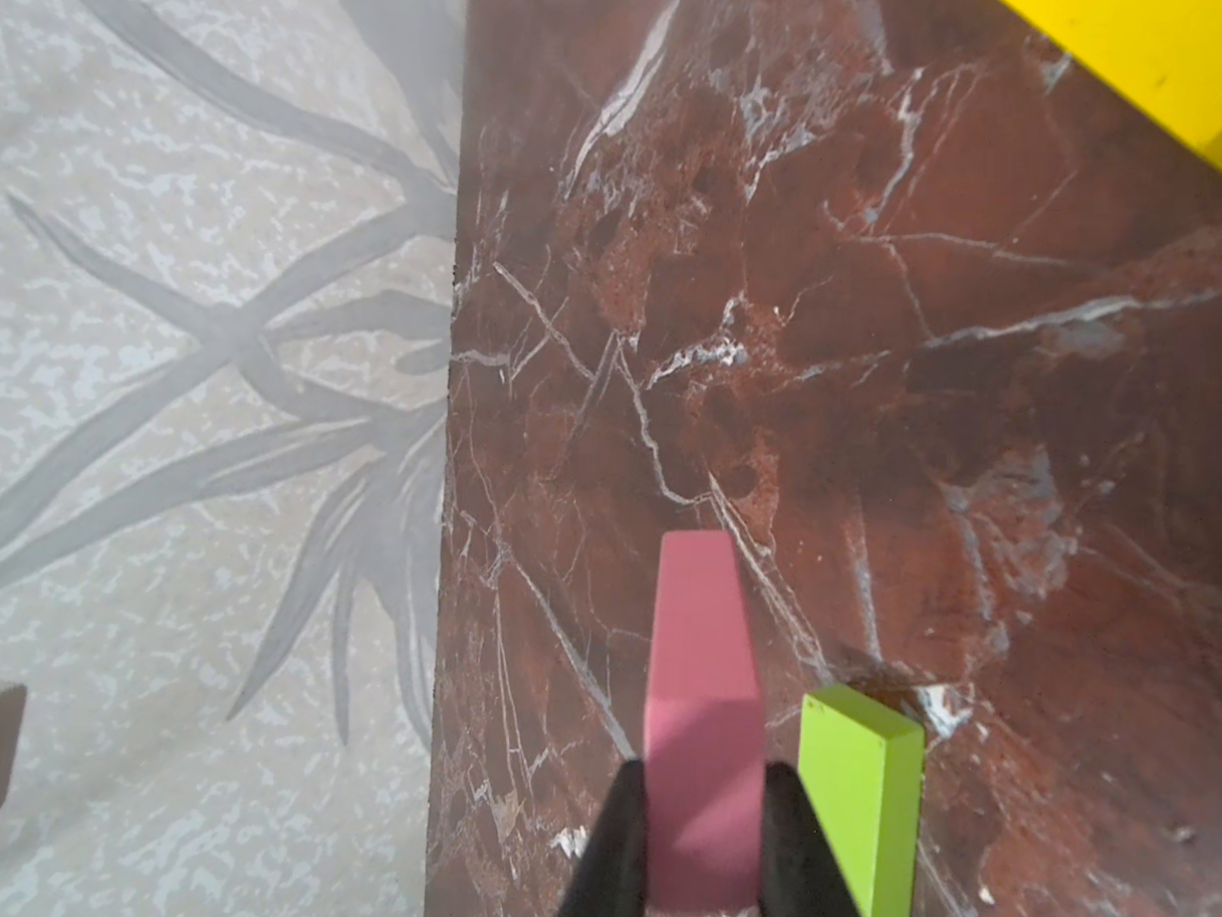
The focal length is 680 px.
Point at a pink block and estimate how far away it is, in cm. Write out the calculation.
Location: (707, 697)
Opposite edges: (645, 721), (763, 721)
Size in pixels = 763 - 645 = 118 px
Physical size ≈ 1.5 cm
Depth = focal length * physical size / size in pixels = 680 * 1.5 / 118 = 8.6 cm
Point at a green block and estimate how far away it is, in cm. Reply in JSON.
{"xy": [861, 747], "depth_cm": 14.5}
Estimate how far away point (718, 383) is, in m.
0.212
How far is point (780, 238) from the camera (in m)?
0.192
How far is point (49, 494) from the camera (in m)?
0.377
